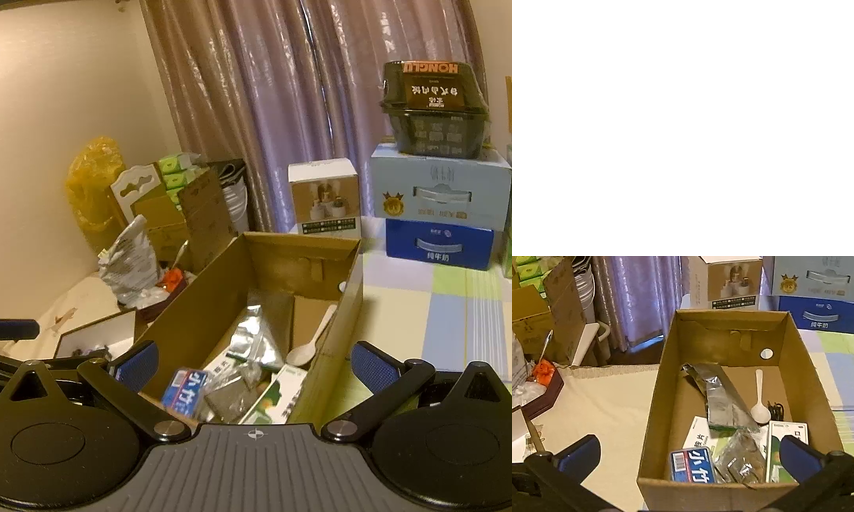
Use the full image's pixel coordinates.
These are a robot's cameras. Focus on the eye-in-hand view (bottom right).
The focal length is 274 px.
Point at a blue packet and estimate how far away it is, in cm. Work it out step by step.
Position in the image: (693, 465)
Edges: (670, 468), (712, 464)
Span in pixels = √((712 - 670)² + (468 - 464)²) = 42 px
Actual span ≈ 5.2 cm
Depth = focal length × actual span / span in pixels = 274 × 5.2 / 42 = 33.9 cm
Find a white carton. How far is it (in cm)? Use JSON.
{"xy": [724, 278], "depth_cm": 55.6}
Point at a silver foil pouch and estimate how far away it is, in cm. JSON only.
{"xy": [726, 401], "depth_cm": 40.9}
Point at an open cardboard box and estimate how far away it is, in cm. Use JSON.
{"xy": [656, 401], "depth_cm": 33.6}
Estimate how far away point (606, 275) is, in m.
1.531
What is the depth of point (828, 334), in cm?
63.5
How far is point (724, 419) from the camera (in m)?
0.392
